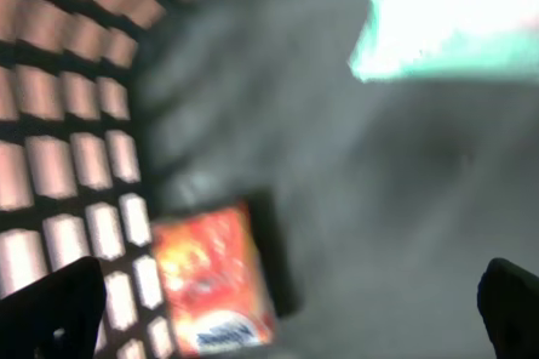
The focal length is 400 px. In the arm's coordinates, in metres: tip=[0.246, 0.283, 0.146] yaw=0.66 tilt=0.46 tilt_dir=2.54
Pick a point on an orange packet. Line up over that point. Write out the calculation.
Orange packet: at (221, 309)
Going straight down, the gripper lands at: (322, 196)
Offset right in the image ~ -0.049 m
Offset up in the image ~ -0.055 m
Image right, in the arm's axes = (cos(yaw), sin(yaw)) = (cos(0.66), sin(0.66)) = (0.790, 0.613)
Image up, in the arm's axes = (-sin(yaw), cos(yaw)) = (-0.613, 0.790)
Move = offset right * image right + offset up * image up = -0.049 * (0.790, 0.613) + (-0.055) * (-0.613, 0.790) = (-0.005, -0.073) m
Target = tip + move = (0.246, 0.283) + (-0.005, -0.073) = (0.241, 0.210) m
Length of the move = sqrt((-0.005)**2 + (-0.073)**2) = 0.073 m
Lined up before moving (within 0.02 m)? 0.073 >= 0.02, so no
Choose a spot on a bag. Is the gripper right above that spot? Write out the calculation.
Bag: at (482, 15)
Going straight down, the gripper lands at: (322, 196)
Offset right in the image ~ 0.072 m
Offset up in the image ~ 0.090 m
Image right, in the arm's axes = (cos(yaw), sin(yaw)) = (cos(0.66), sin(0.66)) = (0.790, 0.613)
Image up, in the arm's axes = (-sin(yaw), cos(yaw)) = (-0.613, 0.790)
Move = offset right * image right + offset up * image up = 0.072 * (0.790, 0.613) + 0.090 * (-0.613, 0.790) = (0.002, 0.115) m
Target = tip + move = (0.246, 0.283) + (0.002, 0.115) = (0.248, 0.398) m
Length of the move = sqrt(0.002**2 + 0.115**2) = 0.115 m
Lined up (within 0.02 m)? 0.115 >= 0.02, so no
